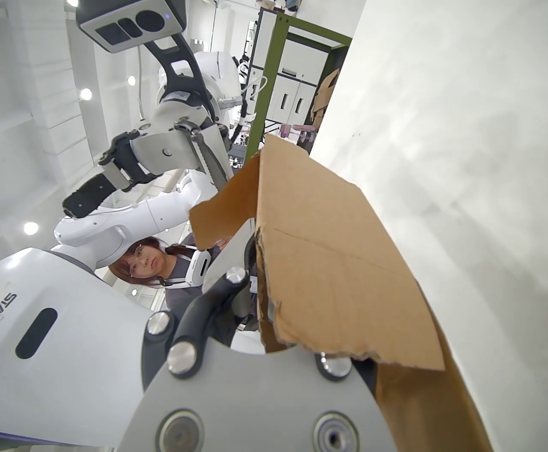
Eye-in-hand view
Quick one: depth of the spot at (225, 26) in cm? 527.9
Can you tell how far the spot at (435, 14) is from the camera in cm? 21.6
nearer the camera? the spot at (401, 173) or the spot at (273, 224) spot at (273, 224)
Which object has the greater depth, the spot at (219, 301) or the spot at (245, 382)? spot at (219, 301)
